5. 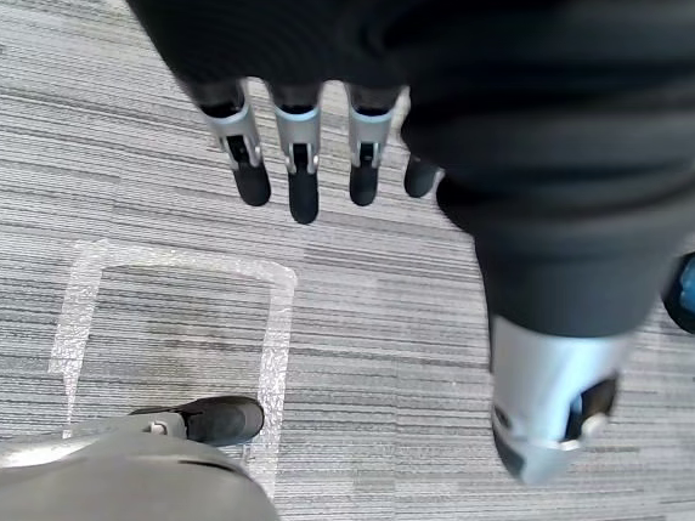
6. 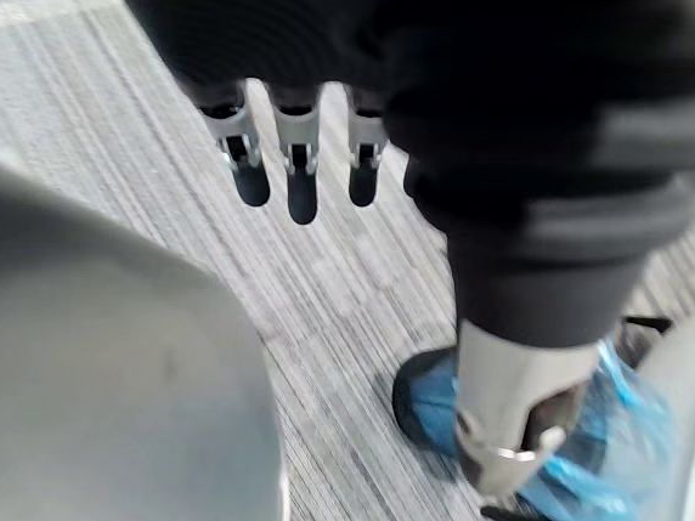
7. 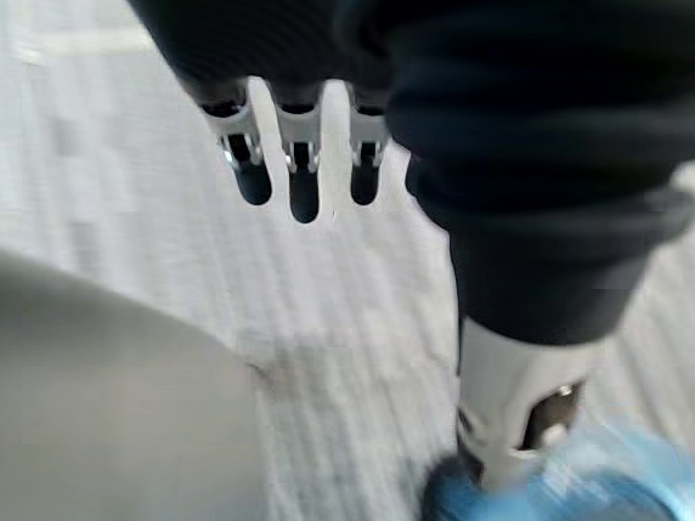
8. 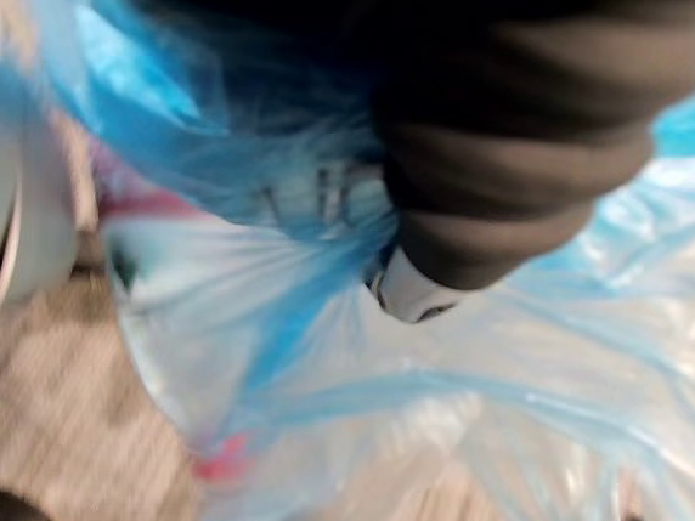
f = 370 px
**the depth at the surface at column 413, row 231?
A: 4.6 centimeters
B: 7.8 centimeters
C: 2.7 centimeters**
B: 7.8 centimeters

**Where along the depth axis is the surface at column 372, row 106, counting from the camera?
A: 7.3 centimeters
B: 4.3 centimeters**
A: 7.3 centimeters

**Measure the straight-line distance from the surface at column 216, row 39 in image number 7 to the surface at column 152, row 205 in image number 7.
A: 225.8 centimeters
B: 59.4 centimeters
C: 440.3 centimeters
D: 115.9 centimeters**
B: 59.4 centimeters

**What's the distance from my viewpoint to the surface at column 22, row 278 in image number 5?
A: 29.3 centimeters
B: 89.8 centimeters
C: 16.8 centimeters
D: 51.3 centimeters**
D: 51.3 centimeters

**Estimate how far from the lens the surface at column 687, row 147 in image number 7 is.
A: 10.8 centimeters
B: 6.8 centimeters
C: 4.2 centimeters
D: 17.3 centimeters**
C: 4.2 centimeters

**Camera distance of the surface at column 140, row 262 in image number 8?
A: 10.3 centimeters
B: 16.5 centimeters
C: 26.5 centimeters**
B: 16.5 centimeters

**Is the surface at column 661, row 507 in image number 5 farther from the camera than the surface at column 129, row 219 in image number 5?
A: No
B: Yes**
B: Yes

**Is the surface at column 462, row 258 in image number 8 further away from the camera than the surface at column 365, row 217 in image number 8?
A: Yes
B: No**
B: No

